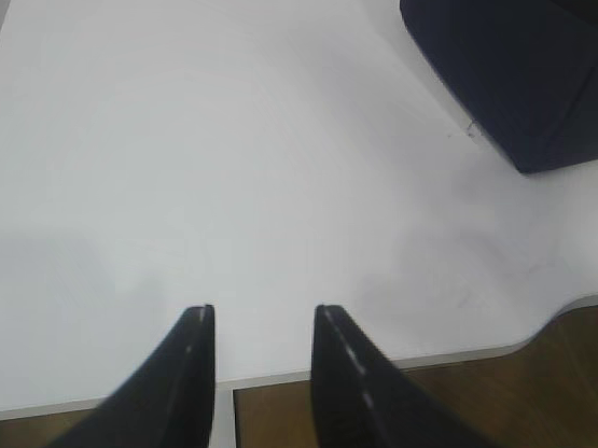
tool tip to the bag @ (512,60), in tool frame
Round it. Answer: right 17 cm, up 4 cm, forward 28 cm
